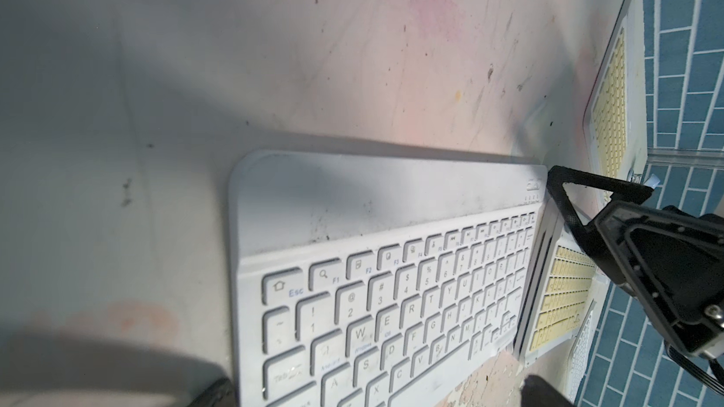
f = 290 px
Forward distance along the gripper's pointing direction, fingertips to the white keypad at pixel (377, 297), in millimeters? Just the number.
40
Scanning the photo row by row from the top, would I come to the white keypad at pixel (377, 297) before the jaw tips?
yes
